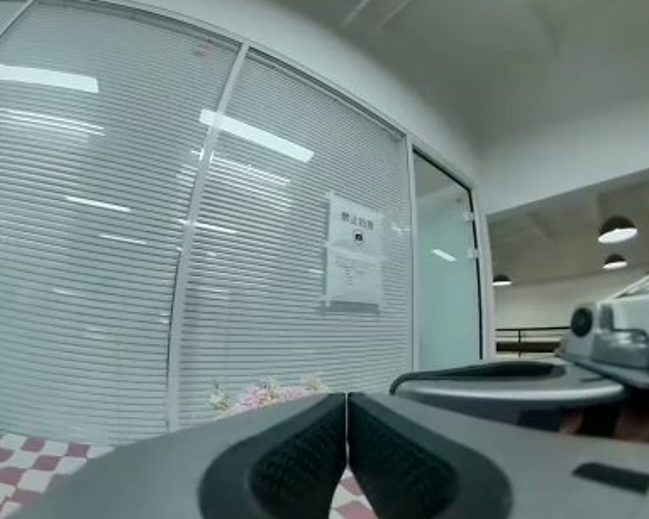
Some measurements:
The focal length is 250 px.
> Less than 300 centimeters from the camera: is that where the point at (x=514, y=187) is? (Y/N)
Y
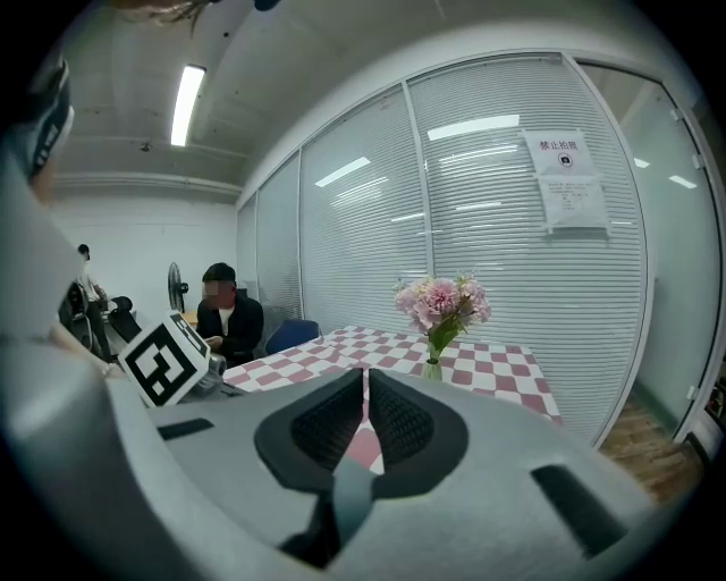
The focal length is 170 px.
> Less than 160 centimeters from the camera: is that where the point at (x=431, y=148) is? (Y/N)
Y
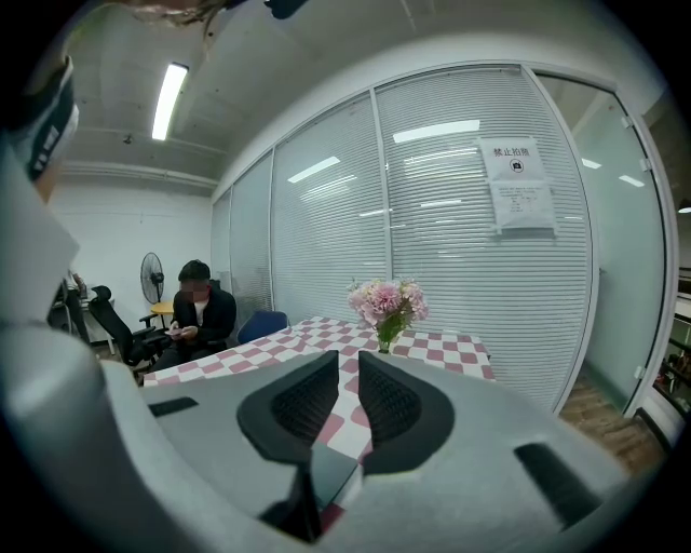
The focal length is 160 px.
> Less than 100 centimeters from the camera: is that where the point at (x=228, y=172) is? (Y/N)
N
